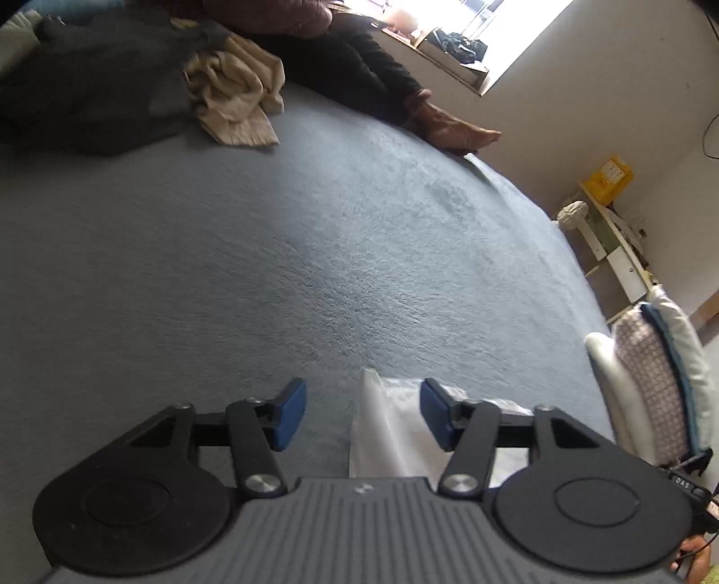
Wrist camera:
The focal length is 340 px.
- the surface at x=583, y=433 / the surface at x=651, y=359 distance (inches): 20.8
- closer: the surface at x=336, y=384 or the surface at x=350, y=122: surface at x=336, y=384
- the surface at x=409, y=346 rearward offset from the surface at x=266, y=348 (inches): 2.8
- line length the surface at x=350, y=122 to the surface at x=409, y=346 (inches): 15.9
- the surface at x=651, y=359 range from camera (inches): 15.6
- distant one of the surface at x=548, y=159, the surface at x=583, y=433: surface at x=548, y=159
